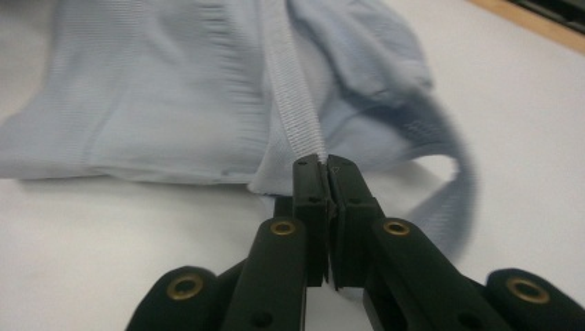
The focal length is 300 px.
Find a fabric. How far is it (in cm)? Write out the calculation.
Pixel: (202, 90)
Edge pixels: (50, 65), (454, 134)
Span in the image = sqrt((454 - 50)^2 + (134 - 65)^2) = 410 px
Physical span ≈ 21.1 cm
Depth = focal length * physical span / span in the image = 300 * 21.1 / 410 = 15.4 cm
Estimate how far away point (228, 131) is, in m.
0.144
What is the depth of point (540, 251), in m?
0.186
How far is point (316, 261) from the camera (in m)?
0.078
